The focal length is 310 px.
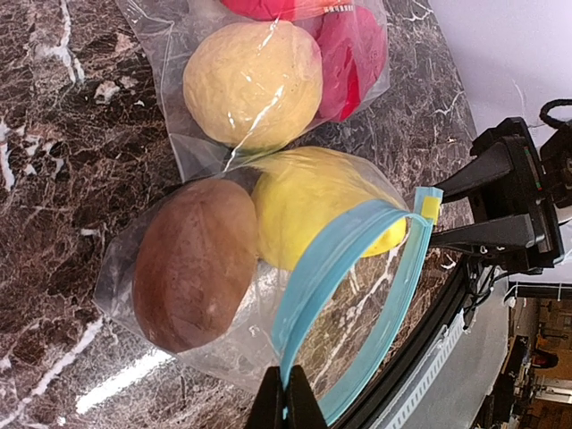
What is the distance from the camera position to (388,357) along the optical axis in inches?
11.76

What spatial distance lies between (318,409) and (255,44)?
0.473 ft

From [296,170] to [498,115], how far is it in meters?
0.606

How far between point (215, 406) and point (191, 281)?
12.7cm

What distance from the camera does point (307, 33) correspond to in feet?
0.474

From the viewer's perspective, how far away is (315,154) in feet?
0.572

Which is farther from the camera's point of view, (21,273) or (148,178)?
(148,178)

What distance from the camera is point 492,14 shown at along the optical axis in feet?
1.370

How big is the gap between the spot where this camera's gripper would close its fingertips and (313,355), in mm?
157

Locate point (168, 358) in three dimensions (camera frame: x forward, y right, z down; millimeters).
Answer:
(167, -68, 88)

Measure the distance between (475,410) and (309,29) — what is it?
843mm

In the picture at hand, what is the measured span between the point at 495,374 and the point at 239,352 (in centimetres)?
83.9

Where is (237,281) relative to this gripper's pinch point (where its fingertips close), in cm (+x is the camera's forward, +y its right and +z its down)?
(3.2, -1.9, -2.7)

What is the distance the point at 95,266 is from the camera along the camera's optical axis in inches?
5.76

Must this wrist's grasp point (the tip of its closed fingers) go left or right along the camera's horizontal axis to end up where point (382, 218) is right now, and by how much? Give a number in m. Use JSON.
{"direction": "right", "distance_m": 0.034}

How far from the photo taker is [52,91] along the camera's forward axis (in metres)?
0.131

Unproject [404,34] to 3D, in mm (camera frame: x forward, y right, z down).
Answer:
(365, 183, -262)

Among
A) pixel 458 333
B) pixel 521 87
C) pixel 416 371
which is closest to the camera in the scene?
pixel 416 371

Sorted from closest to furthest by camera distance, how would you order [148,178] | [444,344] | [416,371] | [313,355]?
[148,178] → [313,355] → [416,371] → [444,344]

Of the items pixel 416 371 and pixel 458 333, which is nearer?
pixel 416 371

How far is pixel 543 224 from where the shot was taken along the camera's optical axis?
14.3 centimetres

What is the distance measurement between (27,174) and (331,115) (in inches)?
7.50

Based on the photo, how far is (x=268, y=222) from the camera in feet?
0.526

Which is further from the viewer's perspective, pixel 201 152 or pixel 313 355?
pixel 313 355

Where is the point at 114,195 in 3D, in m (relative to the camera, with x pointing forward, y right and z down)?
(0.155, -0.091, -0.011)

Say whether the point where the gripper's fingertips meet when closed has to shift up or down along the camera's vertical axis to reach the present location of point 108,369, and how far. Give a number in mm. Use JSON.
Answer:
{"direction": "down", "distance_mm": 36}

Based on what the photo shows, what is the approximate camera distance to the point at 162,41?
171mm
